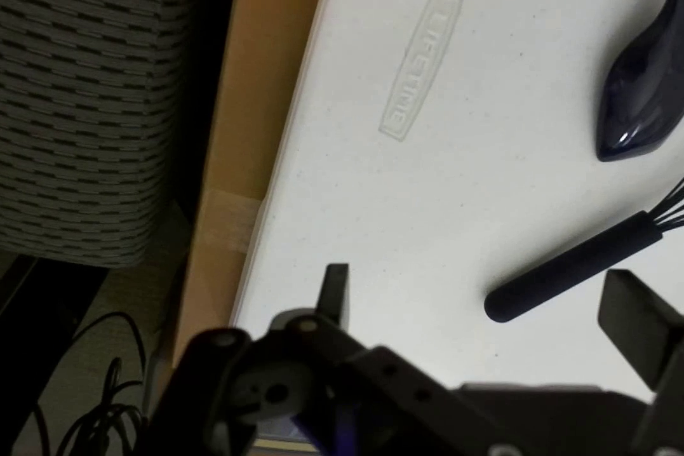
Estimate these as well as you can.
How wide is the whisk handle, for grasping purposes in mm? Roughly is fine. Use a full sentence.

Measured across, the whisk handle comes to 24mm.

How much does the whisk handle measure along its longest side in mm? Roughly is fine. Use a full sentence.

The longest side of the whisk handle is approximately 129mm.

Looking at this photo, is the label or the whisk handle farther from where the picture was taken? Use a full sentence.

Comparing how far the label and the whisk handle are from the camera, the farther is the whisk handle.

